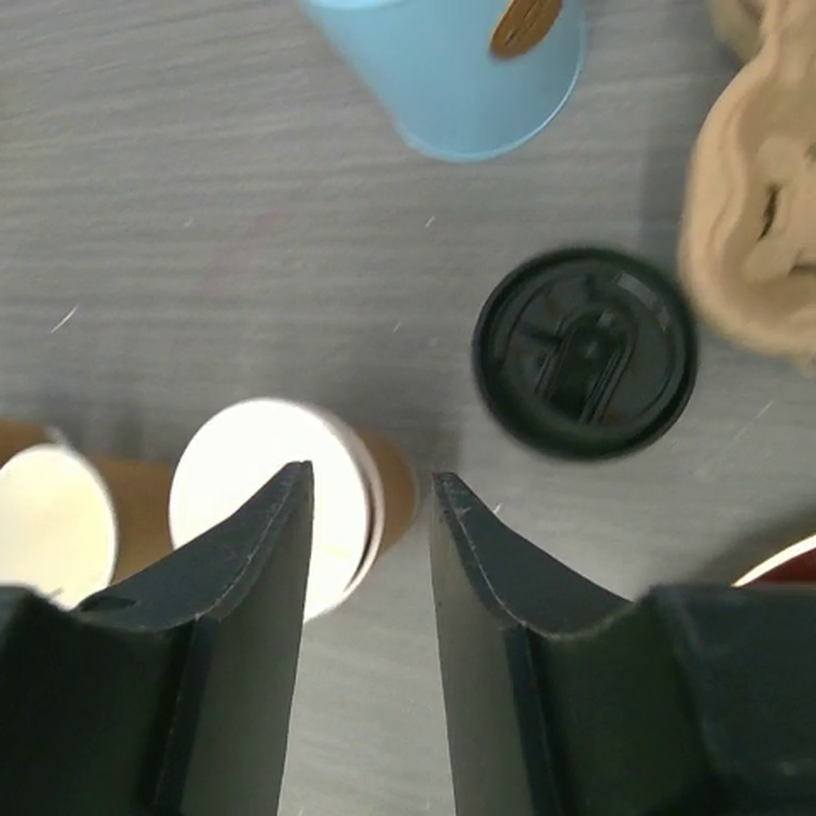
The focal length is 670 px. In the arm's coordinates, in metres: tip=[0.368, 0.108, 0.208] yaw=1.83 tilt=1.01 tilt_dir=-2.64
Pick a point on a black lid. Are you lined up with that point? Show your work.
Black lid: at (587, 344)
Spot straight below the gripper: (515, 475)
Error right in the image: about 0.041 m
Error up in the image: about 0.051 m
Image right, in the arm's axes = (cos(yaw), sin(yaw)) = (cos(1.83), sin(1.83)) = (-0.256, 0.967)
Image up, in the arm's axes = (-sin(yaw), cos(yaw)) = (-0.967, -0.256)
Move = error right * image right + error up * image up = 0.041 * (-0.256, 0.967) + 0.051 * (-0.967, -0.256) = (-0.060, 0.027) m
Target = tip + move = (0.368, 0.108) + (-0.060, 0.027) = (0.308, 0.135) m
Length of the move = sqrt((-0.060)^2 + 0.027^2) = 0.066 m
Lined up (within 0.02 m)? 0.066 >= 0.02, so no
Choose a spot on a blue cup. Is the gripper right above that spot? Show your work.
Blue cup: at (466, 102)
Spot straight below the gripper: (515, 475)
Error right in the image: about -0.008 m
Error up in the image: about 0.161 m
Image right, in the arm's axes = (cos(yaw), sin(yaw)) = (cos(1.83), sin(1.83)) = (-0.256, 0.967)
Image up, in the arm's axes = (-sin(yaw), cos(yaw)) = (-0.967, -0.256)
Move = error right * image right + error up * image up = -0.008 * (-0.256, 0.967) + 0.161 * (-0.967, -0.256) = (-0.154, -0.049) m
Target = tip + move = (0.368, 0.108) + (-0.154, -0.049) = (0.214, 0.059) m
Length of the move = sqrt((-0.154)^2 + (-0.049)^2) = 0.162 m
Lined up (within 0.02 m)? 0.162 >= 0.02, so no
